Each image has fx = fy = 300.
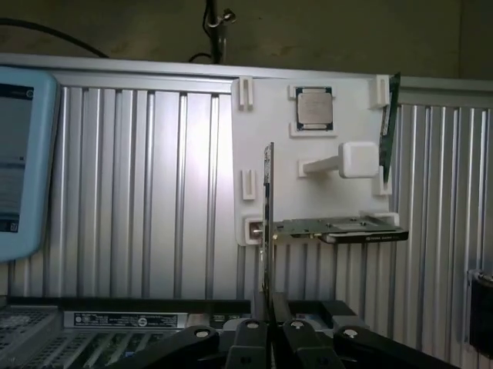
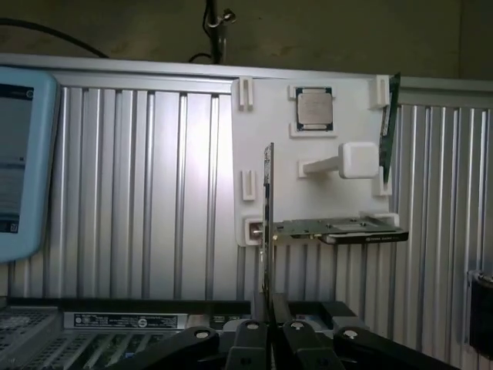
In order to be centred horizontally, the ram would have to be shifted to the left.
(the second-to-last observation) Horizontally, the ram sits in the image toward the right.
